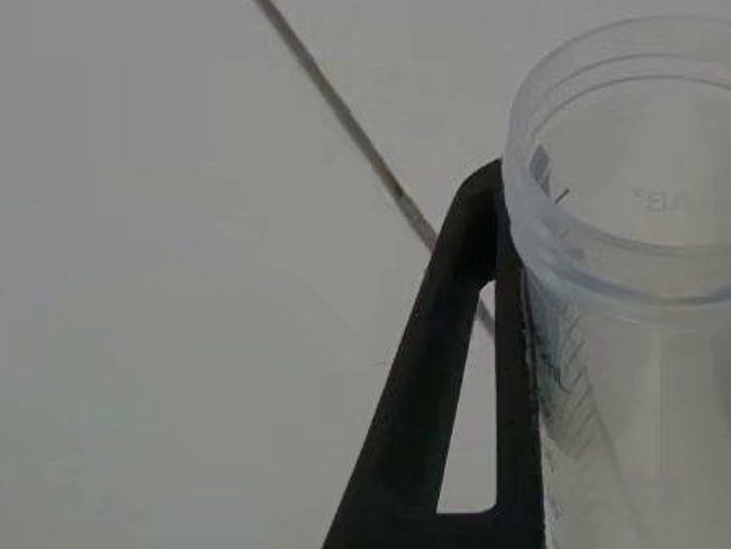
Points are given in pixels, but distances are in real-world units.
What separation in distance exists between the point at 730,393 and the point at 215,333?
0.248m

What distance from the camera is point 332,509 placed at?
37.5 centimetres

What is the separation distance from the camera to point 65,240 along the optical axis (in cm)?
31.9

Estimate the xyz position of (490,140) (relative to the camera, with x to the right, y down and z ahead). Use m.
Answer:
(0.035, -0.037, 0.292)

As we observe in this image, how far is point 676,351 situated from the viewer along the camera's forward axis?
97mm

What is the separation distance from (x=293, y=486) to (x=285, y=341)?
2.41 inches

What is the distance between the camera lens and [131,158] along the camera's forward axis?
0.302m

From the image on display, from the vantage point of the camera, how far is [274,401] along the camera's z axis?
0.349m

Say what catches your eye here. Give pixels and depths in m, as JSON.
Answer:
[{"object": "emptied test tube", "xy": [669, 328], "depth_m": 0.095}]

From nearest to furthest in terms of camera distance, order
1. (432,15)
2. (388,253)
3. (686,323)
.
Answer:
1. (686,323)
2. (432,15)
3. (388,253)

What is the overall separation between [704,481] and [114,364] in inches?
10.25

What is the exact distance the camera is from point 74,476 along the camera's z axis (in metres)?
0.372

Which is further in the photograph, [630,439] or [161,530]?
[161,530]

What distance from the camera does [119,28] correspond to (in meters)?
0.281

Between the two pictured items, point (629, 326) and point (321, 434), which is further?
point (321, 434)

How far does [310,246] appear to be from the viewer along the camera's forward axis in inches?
12.37

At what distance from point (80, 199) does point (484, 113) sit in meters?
0.115

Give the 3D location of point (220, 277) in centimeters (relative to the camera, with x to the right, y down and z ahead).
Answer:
(-4.1, 0.1, 32.3)
